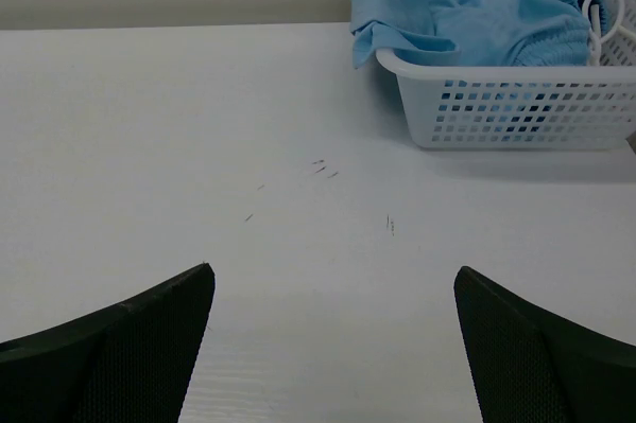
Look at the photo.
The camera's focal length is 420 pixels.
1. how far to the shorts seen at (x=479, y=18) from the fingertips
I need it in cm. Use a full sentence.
From the fingertips, the distance to the shorts comes to 41.1 cm.
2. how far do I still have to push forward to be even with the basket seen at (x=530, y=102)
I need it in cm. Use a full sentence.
The axial distance from the jaws to the basket is 20.4 cm.
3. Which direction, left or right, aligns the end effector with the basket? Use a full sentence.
To grasp the basket, the jaws have to slide right.
